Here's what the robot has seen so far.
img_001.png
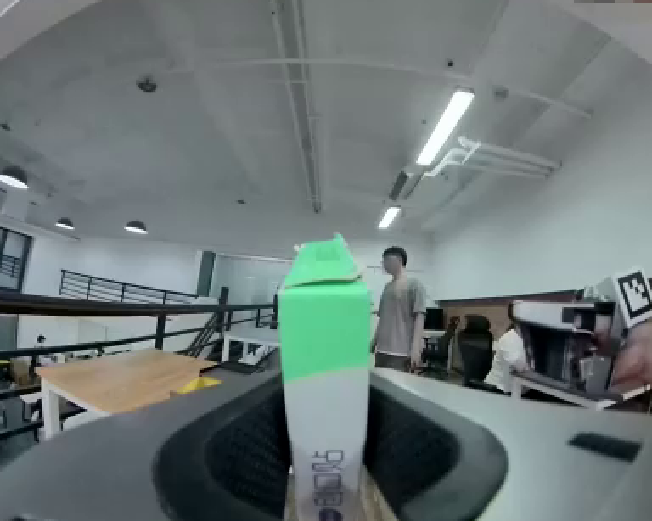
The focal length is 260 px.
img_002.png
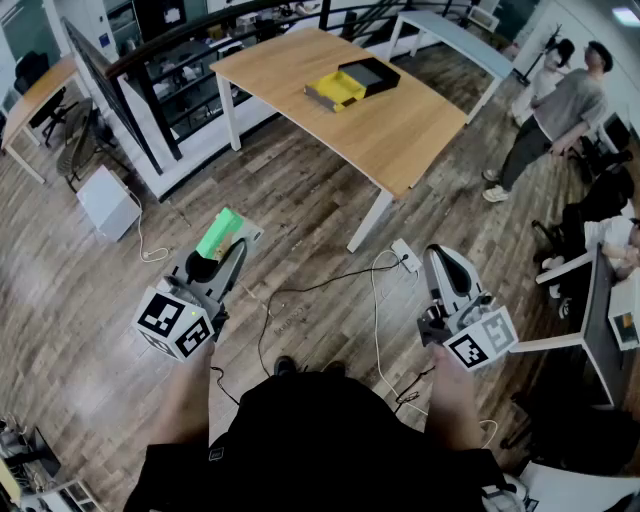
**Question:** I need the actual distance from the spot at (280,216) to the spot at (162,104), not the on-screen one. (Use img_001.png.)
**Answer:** Around 3.85m, point to point.

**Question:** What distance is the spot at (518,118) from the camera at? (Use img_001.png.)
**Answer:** Approximately 2.30m.

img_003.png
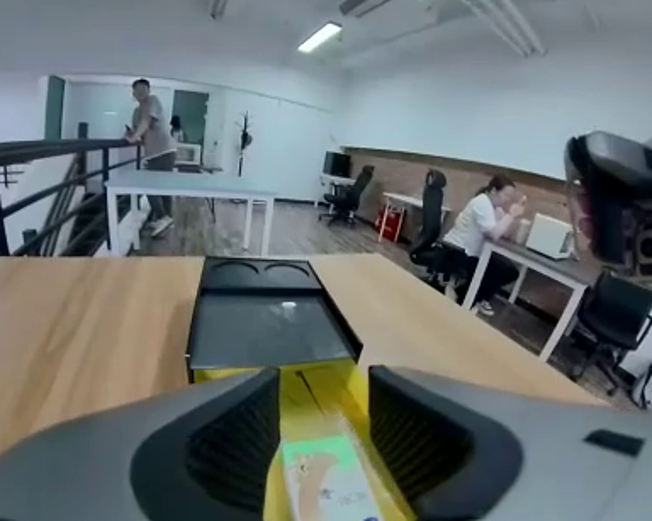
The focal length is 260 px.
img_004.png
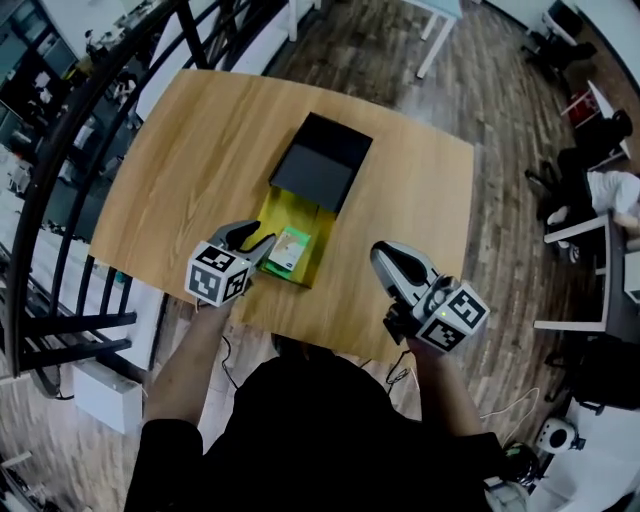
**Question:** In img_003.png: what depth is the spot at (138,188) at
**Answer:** It's roughly 1.41m from the lens.

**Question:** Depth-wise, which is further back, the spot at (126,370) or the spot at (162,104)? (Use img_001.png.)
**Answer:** I'd go with the spot at (162,104).

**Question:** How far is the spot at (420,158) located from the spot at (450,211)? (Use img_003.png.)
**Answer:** Approximately 0.99m.

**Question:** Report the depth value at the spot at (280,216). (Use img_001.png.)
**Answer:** That's 6.32m.

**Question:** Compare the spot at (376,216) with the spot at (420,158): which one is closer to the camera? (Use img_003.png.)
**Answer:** The closer one is the spot at (420,158).

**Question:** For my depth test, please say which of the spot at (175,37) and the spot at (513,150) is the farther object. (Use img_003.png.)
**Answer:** The spot at (175,37), I'd say.

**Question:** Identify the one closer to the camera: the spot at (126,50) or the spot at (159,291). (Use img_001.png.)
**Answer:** That would be the spot at (126,50).

